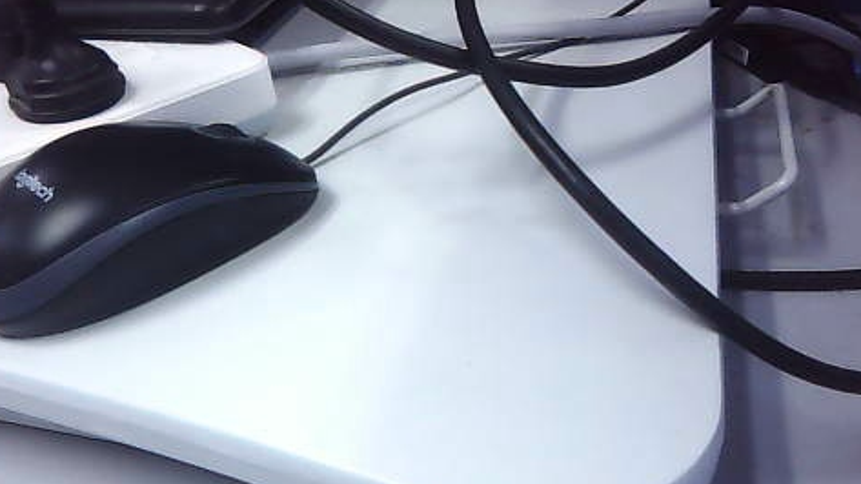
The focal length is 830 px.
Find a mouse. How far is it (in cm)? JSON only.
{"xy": [130, 226], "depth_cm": 22.7}
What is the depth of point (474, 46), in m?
0.236
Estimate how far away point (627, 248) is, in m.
0.216
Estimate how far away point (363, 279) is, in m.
0.239
